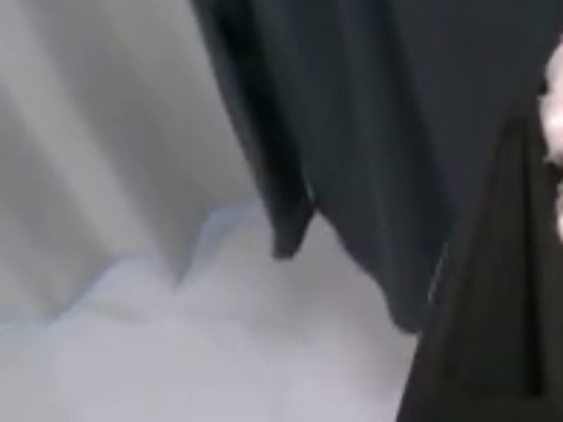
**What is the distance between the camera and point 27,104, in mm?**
Approximately 1288 millimetres.

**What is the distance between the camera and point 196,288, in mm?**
Approximately 1469 millimetres.

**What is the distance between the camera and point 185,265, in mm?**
Approximately 1494 millimetres.

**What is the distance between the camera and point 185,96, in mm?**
Approximately 1383 millimetres.

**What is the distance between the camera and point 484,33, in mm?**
Approximately 578 millimetres.

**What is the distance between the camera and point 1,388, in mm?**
Approximately 1439 millimetres.

